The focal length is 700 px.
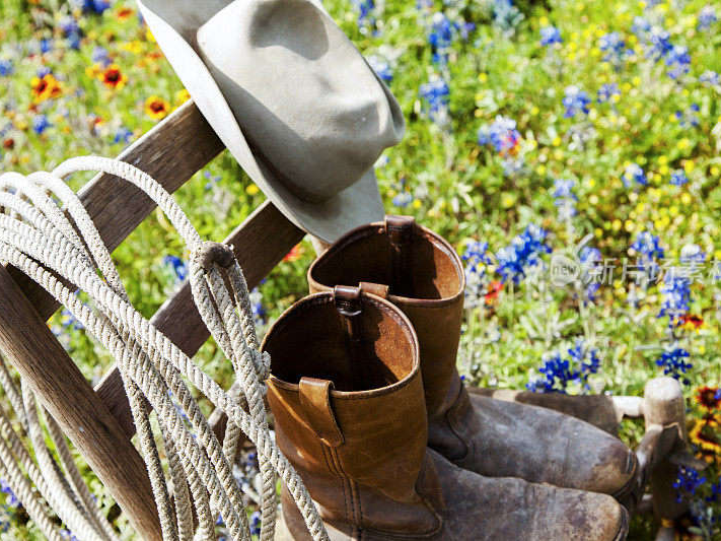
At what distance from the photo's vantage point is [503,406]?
190 centimetres

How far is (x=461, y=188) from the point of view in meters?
2.92

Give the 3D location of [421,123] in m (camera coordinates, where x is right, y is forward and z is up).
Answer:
(0.29, 3.28, 0.69)

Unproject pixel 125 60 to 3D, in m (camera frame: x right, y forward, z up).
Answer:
(-1.35, 4.04, 1.21)

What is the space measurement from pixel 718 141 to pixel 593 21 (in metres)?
1.17

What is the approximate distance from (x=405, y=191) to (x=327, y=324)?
156 centimetres

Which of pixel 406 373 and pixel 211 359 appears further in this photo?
pixel 211 359

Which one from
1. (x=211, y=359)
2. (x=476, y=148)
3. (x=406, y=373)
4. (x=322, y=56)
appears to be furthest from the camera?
(x=476, y=148)

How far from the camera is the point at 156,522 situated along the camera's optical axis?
1.45m

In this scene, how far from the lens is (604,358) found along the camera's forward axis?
7.69 feet

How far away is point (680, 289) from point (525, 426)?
2.35ft

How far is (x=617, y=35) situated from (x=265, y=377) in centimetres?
269

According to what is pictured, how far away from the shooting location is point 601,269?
7.98ft

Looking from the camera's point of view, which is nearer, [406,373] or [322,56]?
[406,373]

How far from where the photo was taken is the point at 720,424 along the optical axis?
6.70 ft

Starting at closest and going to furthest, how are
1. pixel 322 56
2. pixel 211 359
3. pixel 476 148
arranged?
1. pixel 322 56
2. pixel 211 359
3. pixel 476 148

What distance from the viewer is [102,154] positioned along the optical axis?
3.17m

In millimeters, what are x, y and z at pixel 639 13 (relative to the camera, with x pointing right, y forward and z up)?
(1433, 3574, 1318)

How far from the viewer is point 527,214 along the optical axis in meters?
2.81

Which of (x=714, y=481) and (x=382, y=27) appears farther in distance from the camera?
(x=382, y=27)

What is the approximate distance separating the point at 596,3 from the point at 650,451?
279cm

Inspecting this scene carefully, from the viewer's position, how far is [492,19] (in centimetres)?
384

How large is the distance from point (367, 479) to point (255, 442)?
396 millimetres
